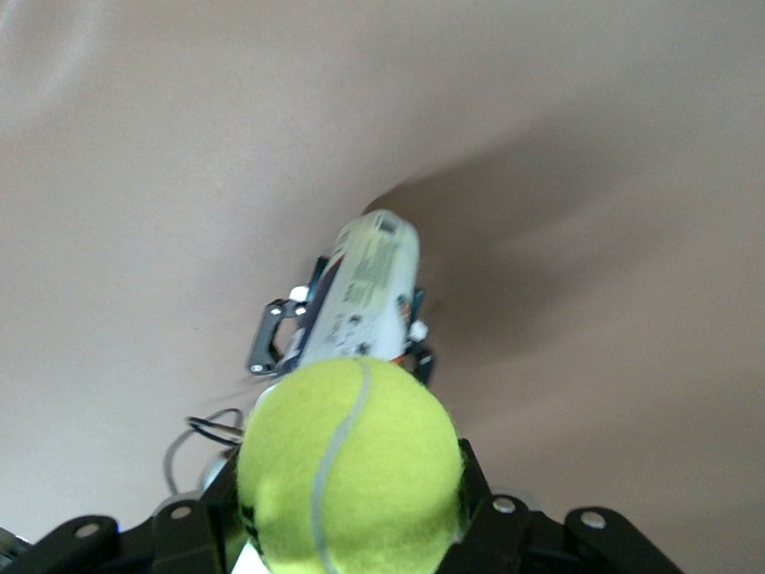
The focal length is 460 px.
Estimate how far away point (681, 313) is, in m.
0.410
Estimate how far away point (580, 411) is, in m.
0.497
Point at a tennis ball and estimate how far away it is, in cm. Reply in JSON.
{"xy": [349, 469], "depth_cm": 10.9}
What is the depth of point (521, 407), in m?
0.510
